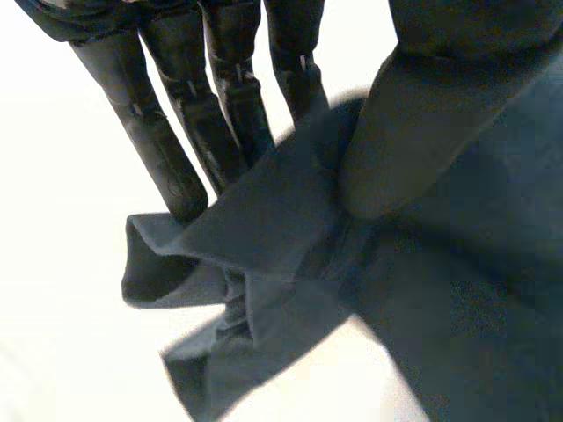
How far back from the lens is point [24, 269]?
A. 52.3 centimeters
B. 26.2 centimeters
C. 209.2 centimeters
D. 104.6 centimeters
A
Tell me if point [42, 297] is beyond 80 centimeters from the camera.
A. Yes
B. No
B
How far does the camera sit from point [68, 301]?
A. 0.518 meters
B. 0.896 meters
A
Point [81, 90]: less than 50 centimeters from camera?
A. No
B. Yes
A
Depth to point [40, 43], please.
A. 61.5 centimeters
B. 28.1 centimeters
A
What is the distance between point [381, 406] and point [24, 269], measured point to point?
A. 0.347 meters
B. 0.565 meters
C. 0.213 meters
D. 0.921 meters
B
